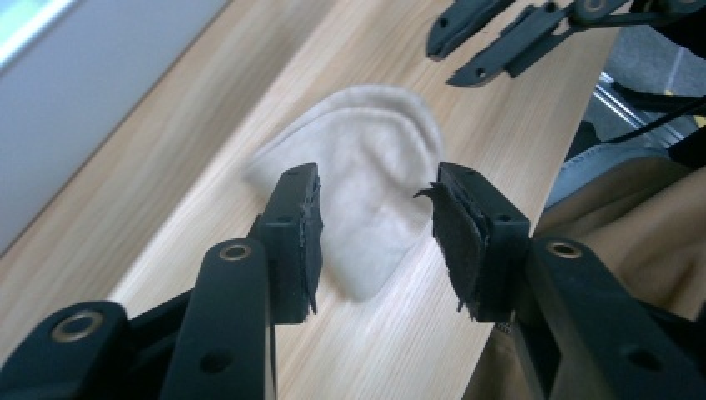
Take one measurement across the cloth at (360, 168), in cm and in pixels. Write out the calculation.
True size ≈ 9.3 cm
Edge pixels: (308, 110), (420, 236)
Apparent size = √((420 − 308)² + (236 − 110)²) = 169 px
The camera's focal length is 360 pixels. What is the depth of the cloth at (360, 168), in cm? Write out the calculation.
Depth = focal length × true size / apparent size = 360 × 9.3 / 169 = 19.8 cm
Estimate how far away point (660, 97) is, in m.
1.195
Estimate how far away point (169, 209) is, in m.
0.173
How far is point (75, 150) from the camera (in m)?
0.152
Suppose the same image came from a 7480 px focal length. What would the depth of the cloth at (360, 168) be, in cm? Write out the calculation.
Depth = focal length × true size / apparent size = 7480 × 9.3 / 169 = 411.6 cm
